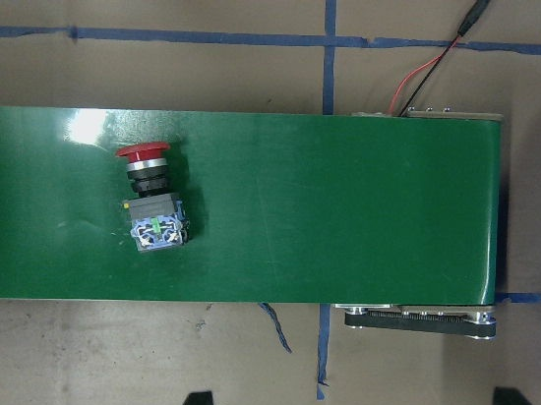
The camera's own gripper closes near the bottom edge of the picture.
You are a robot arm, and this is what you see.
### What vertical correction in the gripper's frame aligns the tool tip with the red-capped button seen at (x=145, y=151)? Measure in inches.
3.9 up

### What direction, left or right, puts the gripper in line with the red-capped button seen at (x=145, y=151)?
left

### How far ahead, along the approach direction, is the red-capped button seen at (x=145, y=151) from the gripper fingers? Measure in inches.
7.5

